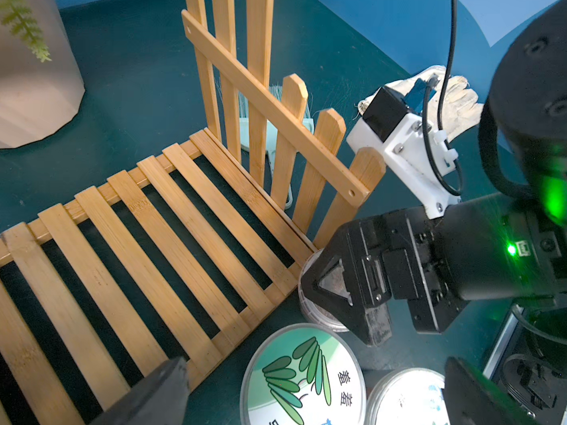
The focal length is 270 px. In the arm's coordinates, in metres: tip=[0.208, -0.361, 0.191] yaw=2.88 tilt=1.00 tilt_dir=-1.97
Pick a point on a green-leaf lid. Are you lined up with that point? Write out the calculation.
Green-leaf lid: at (300, 379)
Where the gripper would land, going straight down: (284, 368)
Offset right in the image ≈ 0.011 m
Offset up in the image ≈ -0.005 m
Image right, in the arm's axes = (cos(yaw), sin(yaw)) = (cos(2.88), sin(2.88)) = (-0.966, 0.259)
Image up, in the arm's axes = (-sin(yaw), cos(yaw)) = (-0.259, -0.966)
Move = offset right * image right + offset up * image up = 0.011 * (-0.966, 0.259) + (-0.005) * (-0.259, -0.966) = (-0.009, 0.008) m
Target = tip + move = (0.208, -0.361) + (-0.009, 0.008) = (0.199, -0.353) m
Distance to move = sqrt((-0.009)^2 + 0.008^2) = 0.012 m
Lined up (within 0.02 m)? 0.012 < 0.02, so yes
